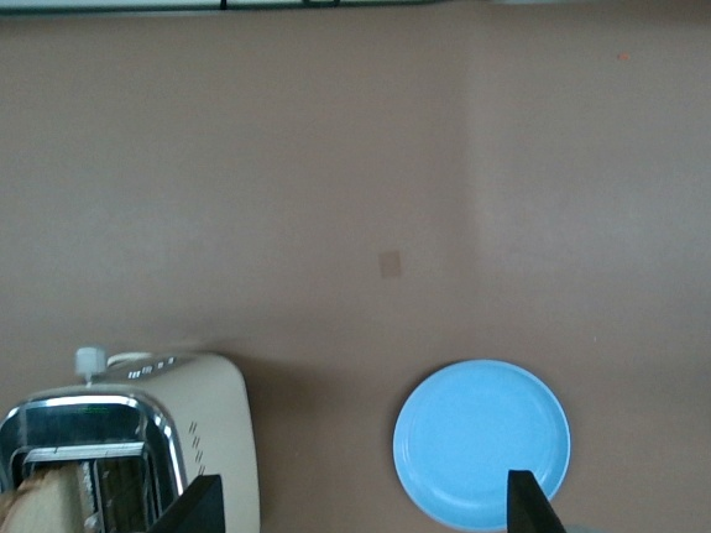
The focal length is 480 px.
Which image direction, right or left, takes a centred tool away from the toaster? Right.
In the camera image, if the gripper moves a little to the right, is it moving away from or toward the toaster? Away from.
